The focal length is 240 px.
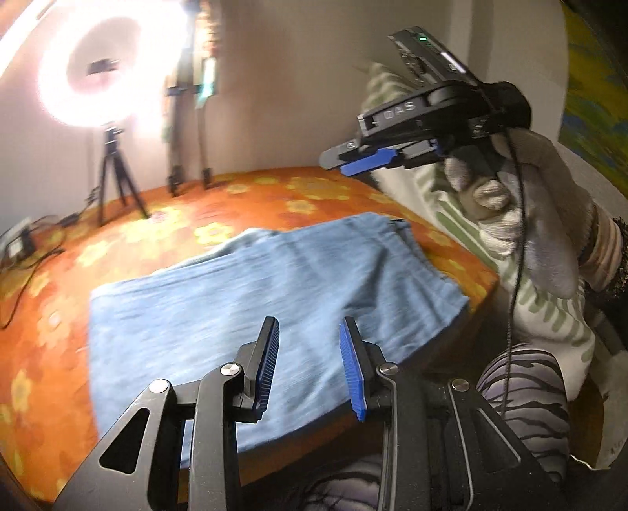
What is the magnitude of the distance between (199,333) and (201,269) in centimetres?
10.8

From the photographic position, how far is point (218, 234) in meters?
0.45

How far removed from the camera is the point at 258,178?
681 mm

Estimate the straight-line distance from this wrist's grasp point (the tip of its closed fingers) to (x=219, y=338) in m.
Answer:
0.17

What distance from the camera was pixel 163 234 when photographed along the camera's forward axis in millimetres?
425

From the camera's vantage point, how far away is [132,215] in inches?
18.10

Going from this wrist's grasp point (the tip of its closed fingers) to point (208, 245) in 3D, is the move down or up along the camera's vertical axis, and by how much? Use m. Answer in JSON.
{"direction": "up", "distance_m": 0.058}

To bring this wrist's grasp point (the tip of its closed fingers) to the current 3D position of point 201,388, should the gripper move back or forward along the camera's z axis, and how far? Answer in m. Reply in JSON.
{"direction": "back", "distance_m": 0.064}

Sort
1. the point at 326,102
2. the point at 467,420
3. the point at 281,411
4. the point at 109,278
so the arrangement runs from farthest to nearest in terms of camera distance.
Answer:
the point at 326,102, the point at 109,278, the point at 281,411, the point at 467,420

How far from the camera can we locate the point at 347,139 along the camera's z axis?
0.77 metres

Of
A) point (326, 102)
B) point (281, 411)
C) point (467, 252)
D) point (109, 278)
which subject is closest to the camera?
point (281, 411)

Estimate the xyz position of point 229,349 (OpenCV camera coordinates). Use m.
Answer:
(-0.092, 0.103, 0.248)

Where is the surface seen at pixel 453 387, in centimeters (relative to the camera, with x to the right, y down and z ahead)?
(4.8, 4.4, 6.3)

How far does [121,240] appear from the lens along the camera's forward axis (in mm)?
383

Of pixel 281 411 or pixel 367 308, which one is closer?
pixel 281 411

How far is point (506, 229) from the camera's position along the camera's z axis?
0.528ft

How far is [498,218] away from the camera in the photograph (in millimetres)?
163

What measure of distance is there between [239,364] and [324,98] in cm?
76.7

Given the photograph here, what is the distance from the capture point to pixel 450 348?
336 mm

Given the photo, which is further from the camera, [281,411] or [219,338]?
[219,338]

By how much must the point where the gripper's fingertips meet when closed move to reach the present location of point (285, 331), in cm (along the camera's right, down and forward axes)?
(-3.0, 5.4, 15.0)

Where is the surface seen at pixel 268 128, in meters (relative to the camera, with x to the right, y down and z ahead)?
(-0.120, -0.364, 0.609)

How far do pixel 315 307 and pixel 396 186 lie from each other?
0.54 m

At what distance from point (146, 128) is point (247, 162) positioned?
30.9 cm

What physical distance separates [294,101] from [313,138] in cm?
14.4

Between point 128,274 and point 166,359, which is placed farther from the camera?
point 128,274

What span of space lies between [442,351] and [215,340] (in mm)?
324
